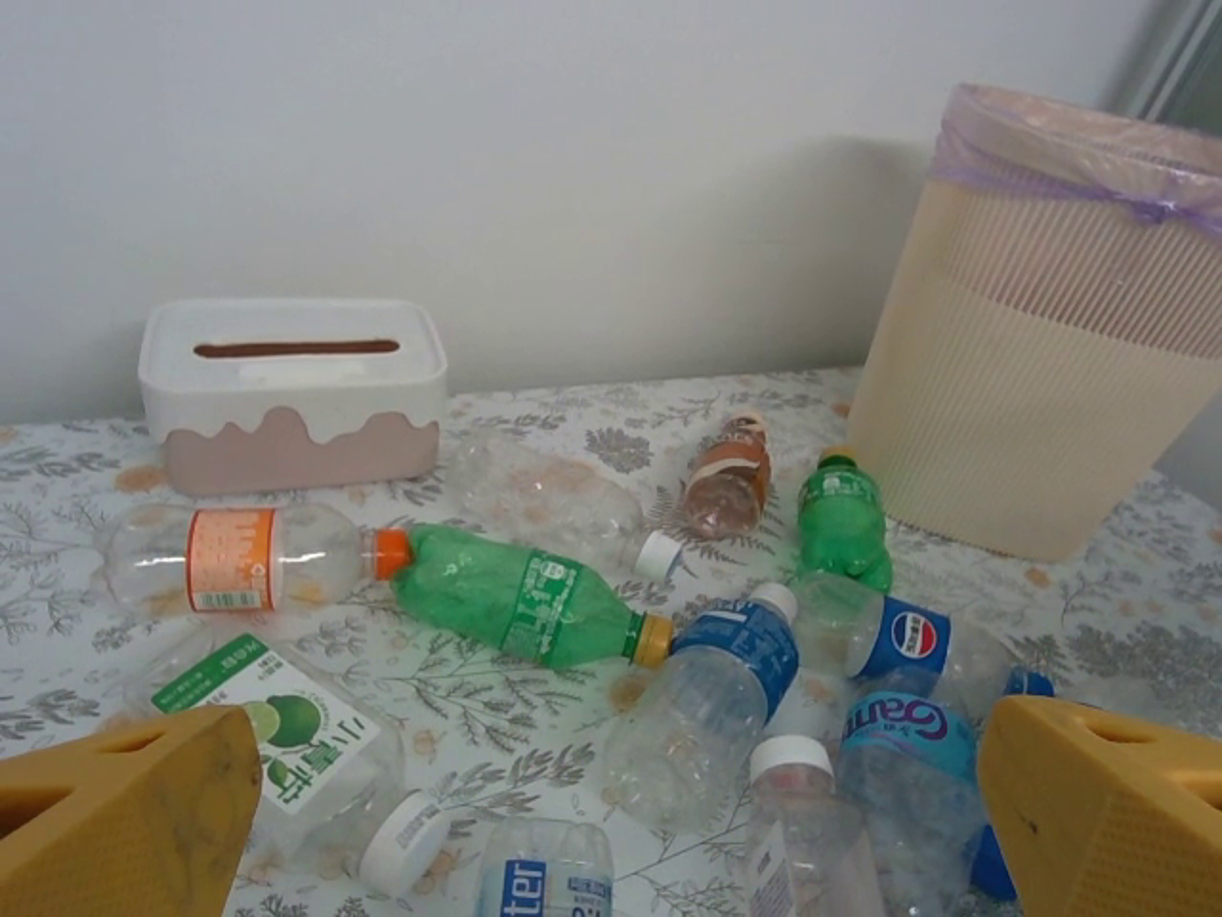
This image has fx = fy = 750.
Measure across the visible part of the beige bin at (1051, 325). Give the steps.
True size ~ 35.7 cm
Edge pixels: (989, 548), (1123, 120)
Apparent size = sqrt((1123 - 989)**2 + (548 - 120)**2) = 448 px
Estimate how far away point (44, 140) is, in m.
0.48
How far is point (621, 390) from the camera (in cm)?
71.2
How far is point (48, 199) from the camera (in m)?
0.50
